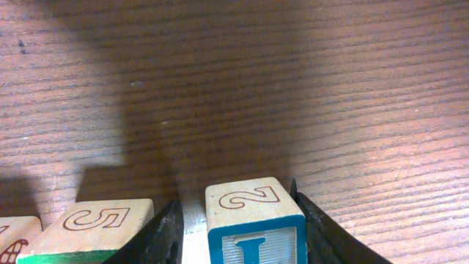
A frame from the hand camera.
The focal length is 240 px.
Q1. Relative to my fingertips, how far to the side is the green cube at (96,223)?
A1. Left 0.04 m

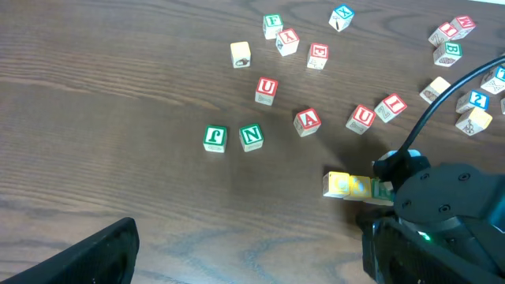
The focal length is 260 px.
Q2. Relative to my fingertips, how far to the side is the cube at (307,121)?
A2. Right 0.08 m

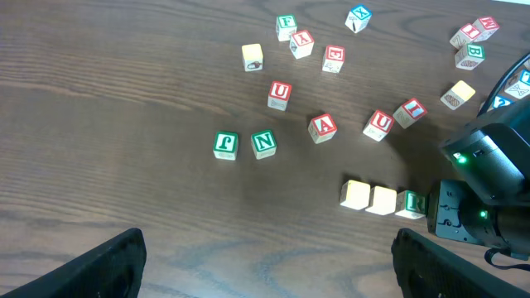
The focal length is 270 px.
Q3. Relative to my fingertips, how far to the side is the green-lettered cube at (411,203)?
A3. Right 0.19 m

